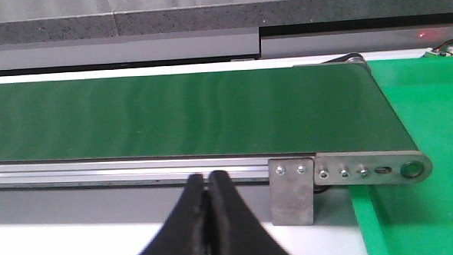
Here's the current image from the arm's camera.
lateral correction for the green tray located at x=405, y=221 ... Right.
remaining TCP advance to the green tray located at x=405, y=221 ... 15.3 cm.
